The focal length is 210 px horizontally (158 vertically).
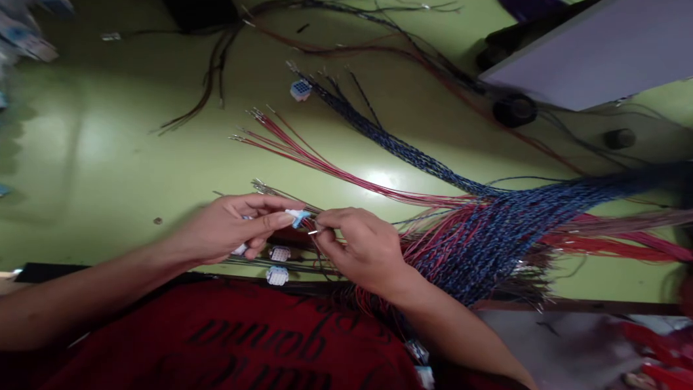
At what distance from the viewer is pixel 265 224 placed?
181 mm

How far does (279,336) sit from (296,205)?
0.488 feet

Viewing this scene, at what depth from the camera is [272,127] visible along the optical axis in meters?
0.26

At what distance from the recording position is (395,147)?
322 mm

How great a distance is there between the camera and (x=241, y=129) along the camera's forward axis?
9.74 inches

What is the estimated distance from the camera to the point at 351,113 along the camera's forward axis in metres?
0.30

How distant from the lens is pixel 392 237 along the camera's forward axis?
0.616 feet

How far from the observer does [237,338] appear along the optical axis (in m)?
0.14

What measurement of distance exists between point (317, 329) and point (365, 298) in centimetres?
9.7

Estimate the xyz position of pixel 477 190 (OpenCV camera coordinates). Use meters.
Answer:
(0.200, -0.008, 0.373)

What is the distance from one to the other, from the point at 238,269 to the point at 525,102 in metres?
0.56

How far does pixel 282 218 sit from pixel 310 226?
3.1 centimetres

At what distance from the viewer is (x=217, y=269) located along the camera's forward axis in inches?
8.77

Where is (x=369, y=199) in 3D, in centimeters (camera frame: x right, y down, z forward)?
(4.8, 1.5, 48.9)

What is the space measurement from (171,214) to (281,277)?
0.16 meters

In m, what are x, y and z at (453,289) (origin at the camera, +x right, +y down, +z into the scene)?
(0.140, 0.169, 0.308)

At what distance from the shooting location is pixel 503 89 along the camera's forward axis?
1.339 ft
